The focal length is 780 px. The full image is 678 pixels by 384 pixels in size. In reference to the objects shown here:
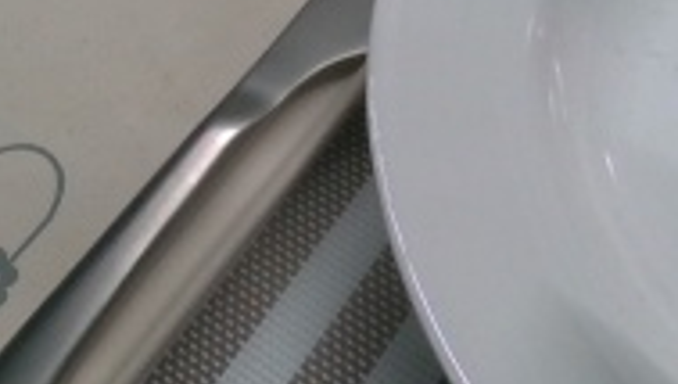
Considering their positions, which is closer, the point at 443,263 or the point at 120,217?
the point at 443,263

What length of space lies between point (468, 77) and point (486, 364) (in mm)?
51

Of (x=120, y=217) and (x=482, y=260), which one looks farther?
(x=120, y=217)

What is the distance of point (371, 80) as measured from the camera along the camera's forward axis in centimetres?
13.5

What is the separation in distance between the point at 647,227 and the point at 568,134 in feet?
0.076

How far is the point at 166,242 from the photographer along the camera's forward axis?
0.156m

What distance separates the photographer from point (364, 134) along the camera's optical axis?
0.553 feet

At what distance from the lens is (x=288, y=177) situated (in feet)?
0.528

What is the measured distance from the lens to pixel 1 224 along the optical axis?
15.9 cm

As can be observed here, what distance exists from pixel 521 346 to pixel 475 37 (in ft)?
0.185

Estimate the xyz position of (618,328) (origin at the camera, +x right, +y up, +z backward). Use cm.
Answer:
(4.3, -2.1, -12.4)

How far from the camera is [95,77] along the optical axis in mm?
174

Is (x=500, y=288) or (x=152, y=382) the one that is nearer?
(x=500, y=288)

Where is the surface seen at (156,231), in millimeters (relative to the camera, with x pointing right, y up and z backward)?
(-37, -8, -157)

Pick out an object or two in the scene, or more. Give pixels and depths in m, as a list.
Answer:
- knife (102, 274): 0.153 m

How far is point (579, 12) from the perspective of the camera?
16.0 centimetres

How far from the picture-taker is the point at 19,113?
0.561 ft

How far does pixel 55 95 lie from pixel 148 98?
0.022m
